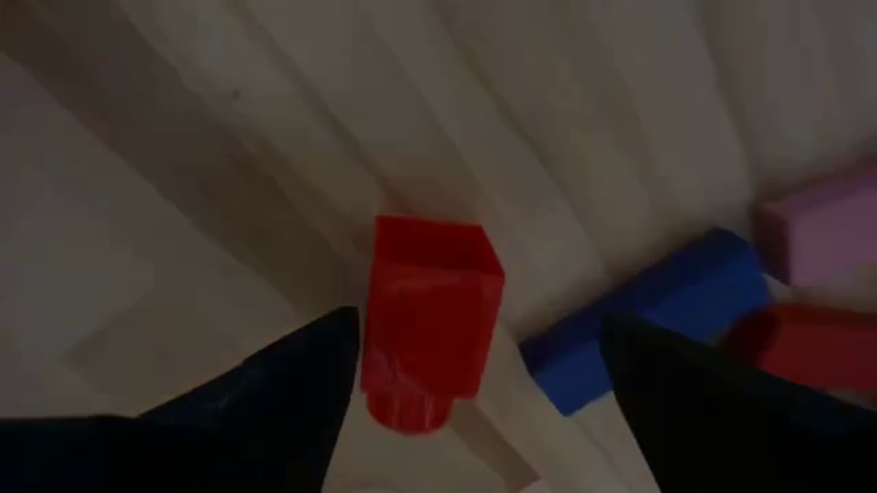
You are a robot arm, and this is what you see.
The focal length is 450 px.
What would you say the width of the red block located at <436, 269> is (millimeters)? 31 millimeters
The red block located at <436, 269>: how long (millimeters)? 58 millimeters
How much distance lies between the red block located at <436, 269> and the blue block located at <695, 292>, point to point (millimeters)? 86 millimeters
